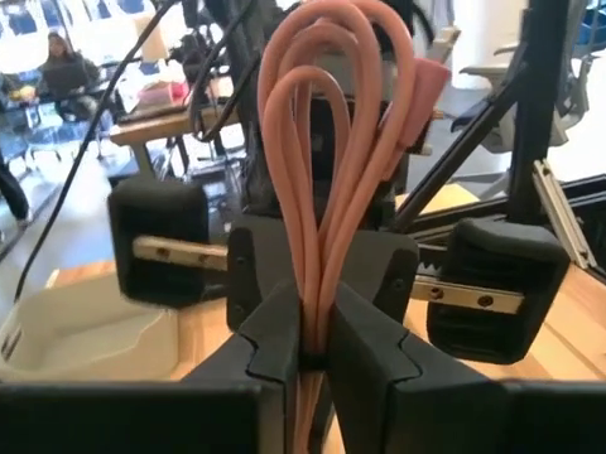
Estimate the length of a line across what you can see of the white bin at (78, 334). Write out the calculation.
Actual size ≈ 20.8 cm
Opposite edges: (3, 327), (177, 327)
Apparent size = 177 - 3 = 174 px
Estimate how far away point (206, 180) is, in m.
2.627
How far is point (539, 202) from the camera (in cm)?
56.5
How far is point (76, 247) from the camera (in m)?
2.725
